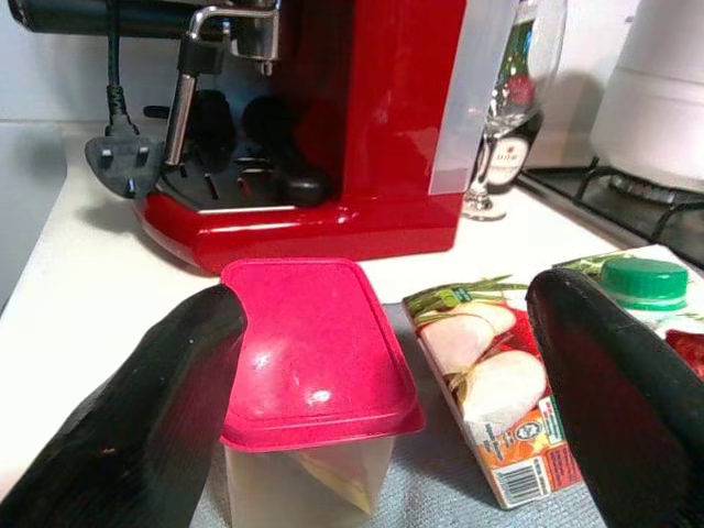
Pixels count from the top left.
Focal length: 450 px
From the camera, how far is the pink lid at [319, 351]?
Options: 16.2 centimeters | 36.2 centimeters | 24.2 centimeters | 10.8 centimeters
16.2 centimeters
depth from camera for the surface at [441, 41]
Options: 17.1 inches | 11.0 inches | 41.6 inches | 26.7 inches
11.0 inches
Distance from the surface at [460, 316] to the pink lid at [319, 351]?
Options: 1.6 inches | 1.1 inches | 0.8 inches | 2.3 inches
2.3 inches
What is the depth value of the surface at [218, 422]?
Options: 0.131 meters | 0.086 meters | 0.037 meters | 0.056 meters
0.086 meters
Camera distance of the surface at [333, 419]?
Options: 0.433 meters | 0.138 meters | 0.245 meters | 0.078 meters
0.138 meters
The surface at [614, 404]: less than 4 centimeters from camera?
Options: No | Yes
No
